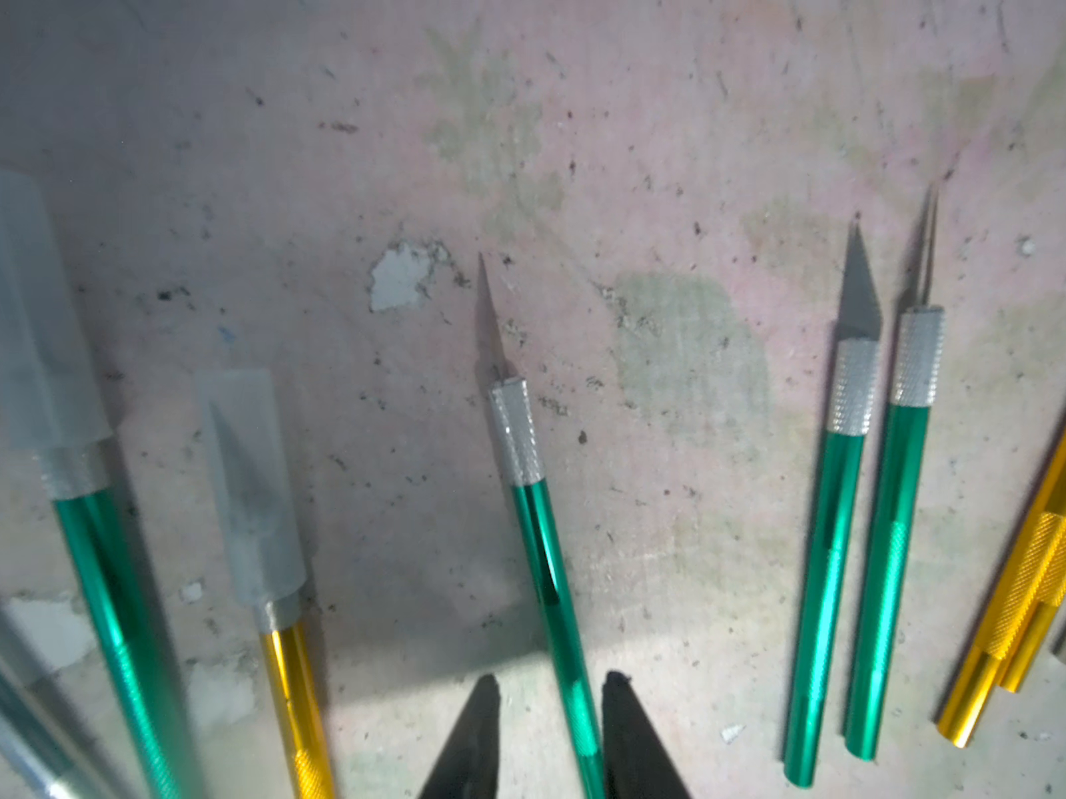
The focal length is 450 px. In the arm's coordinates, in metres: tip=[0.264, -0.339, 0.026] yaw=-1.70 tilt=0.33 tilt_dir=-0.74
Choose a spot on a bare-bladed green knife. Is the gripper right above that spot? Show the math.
Bare-bladed green knife: pixel (533, 527)
Spot straight below the gripper: (544, 649)
Error right in the image ≈ -0.003 m
Error up in the image ≈ 0.029 m
Image right, in the arm's axes = (cos(yaw), sin(yaw)) = (cos(-1.70), sin(-1.70)) = (-0.129, -0.992)
Image up, in the arm's axes = (-sin(yaw), cos(yaw)) = (0.992, -0.129)
Move = error right · image right + error up · image up = -0.003 · (-0.129, -0.992) + 0.029 · (0.992, -0.129) = (0.029, -0.001) m
New position = tip + move = (0.264, -0.339) + (0.029, -0.001) = (0.293, -0.340) m
Distance to move = √(0.029² + (-0.001)²) = 0.029 m
Lined up (within 0.02 m)? 0.029 ≥ 0.02, so no
